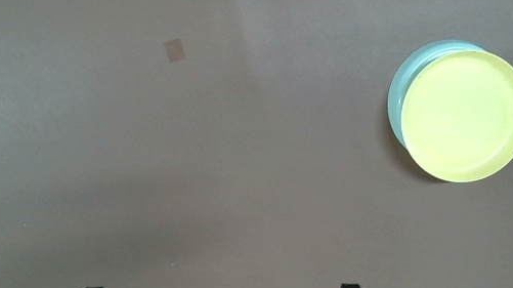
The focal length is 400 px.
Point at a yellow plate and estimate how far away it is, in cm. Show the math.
Location: (466, 110)
Endpoints: (465, 51), (465, 181)
Apparent span = 181 - 51 = 130 px
Physical span ~ 18.4 cm
Distance from the camera = focal length * physical span / apparent span = 400 * 18.4 / 130 = 56.6 cm
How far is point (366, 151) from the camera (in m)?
0.589
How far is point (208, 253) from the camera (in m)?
0.600
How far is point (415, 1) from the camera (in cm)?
56.4
